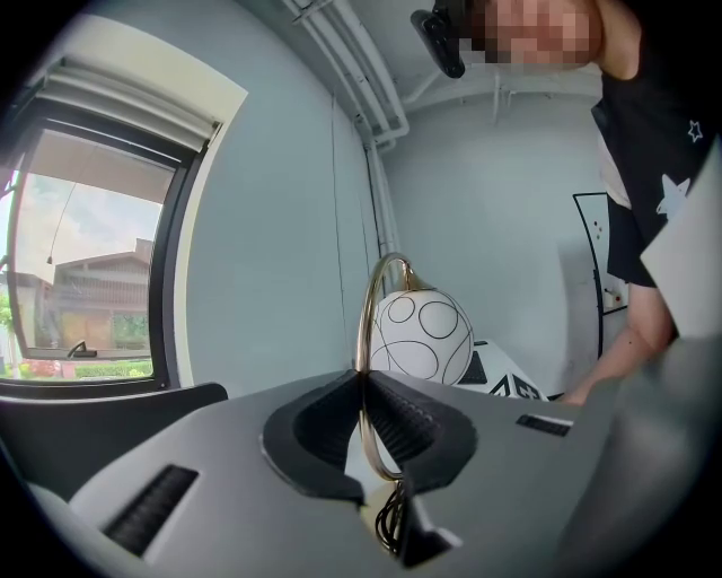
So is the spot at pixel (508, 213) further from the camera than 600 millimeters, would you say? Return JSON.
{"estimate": true}
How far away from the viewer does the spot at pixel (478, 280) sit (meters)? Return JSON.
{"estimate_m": 1.181}
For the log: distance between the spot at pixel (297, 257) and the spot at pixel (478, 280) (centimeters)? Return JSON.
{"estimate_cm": 132.0}
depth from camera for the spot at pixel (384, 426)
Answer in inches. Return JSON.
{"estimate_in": 3.3}
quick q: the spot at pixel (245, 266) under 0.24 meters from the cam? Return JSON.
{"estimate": false}
